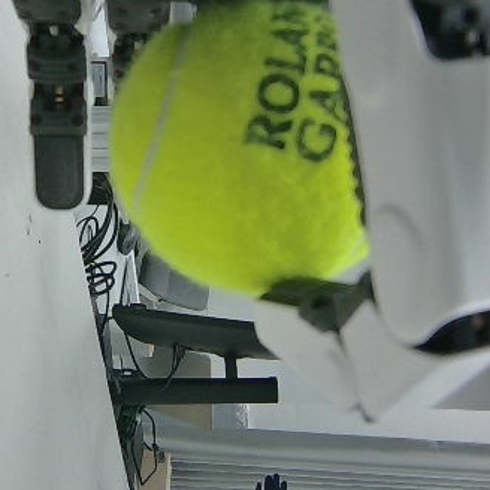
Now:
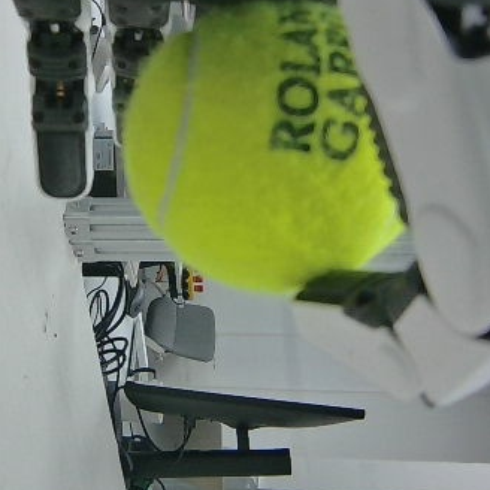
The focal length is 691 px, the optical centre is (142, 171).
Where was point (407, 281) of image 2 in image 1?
on the gripper
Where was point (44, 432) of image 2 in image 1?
[27, 336]
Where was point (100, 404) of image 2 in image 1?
[88, 325]
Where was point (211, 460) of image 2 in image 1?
[199, 387]
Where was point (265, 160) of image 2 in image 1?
moved
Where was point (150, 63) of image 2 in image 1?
moved
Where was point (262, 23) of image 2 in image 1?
moved
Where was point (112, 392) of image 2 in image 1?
[101, 318]
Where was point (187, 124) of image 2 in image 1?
moved
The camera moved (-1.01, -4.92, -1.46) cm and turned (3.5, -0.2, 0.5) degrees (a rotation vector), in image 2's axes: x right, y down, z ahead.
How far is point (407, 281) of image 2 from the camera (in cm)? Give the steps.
In image 1: it moves with the camera, so can't triangulate
Depth ~ 9.7 cm
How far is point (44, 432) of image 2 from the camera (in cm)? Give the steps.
In image 1: (27, 336)
Lens distortion: small
Without the rotation = (27, 336) rotated by (-3.5, 0.2, -0.5) degrees = (29, 382)
Disparity in y = 382 - 432 = -50 px
Pixels from centre = 382 - 171 = 211 px
Depth = (focal length * move down - pixels from centre * move ahead) / disparity = (691 * (-4.92) - 211 * (-1.46)) / (-50) = (-3399.72 - (-308.06)) / (-50) = -3091.66 / (-50) = 61.8 cm
